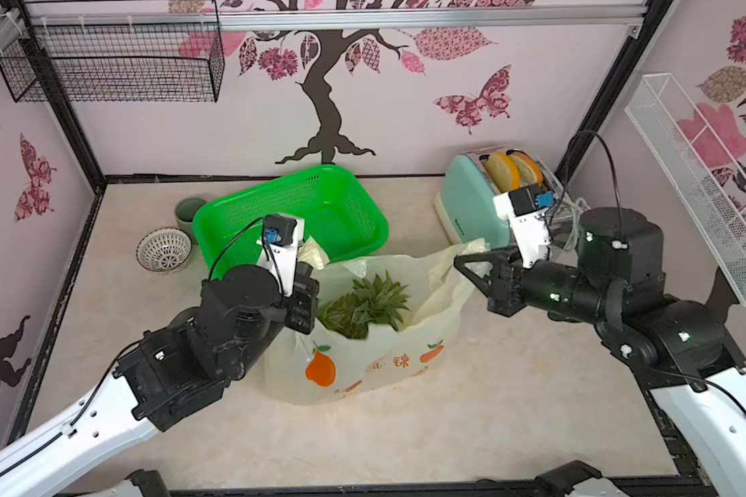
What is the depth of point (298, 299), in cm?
56.7
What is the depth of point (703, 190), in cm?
83.3
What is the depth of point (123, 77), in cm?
95.3
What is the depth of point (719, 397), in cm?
41.2
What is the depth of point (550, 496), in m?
0.663
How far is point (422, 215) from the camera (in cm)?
117.3
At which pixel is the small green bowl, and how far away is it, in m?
(186, 210), 1.080 m
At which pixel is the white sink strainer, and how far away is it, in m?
(161, 249), 1.068 m
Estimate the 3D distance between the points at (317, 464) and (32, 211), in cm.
74.3
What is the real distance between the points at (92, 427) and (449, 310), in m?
0.458
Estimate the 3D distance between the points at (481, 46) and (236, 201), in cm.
61.2
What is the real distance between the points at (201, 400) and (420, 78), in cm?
85.3
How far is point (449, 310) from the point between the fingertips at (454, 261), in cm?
7.3
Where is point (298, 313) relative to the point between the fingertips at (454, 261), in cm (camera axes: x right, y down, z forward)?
-20.7, 5.6, -7.1
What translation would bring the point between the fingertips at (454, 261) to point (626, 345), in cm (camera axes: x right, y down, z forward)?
9.7, 6.2, -20.3
